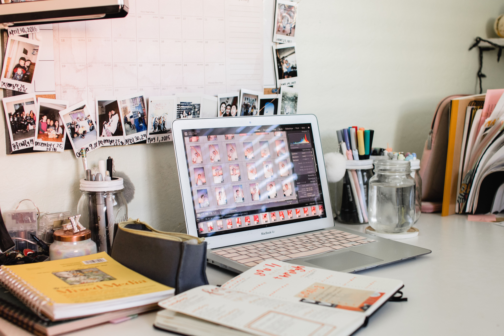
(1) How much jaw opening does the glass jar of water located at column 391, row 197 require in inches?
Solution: 3 inches
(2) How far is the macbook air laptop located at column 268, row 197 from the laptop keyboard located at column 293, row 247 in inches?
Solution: 4 inches
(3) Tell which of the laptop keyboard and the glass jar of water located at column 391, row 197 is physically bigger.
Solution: the laptop keyboard
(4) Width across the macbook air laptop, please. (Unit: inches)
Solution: 11 inches
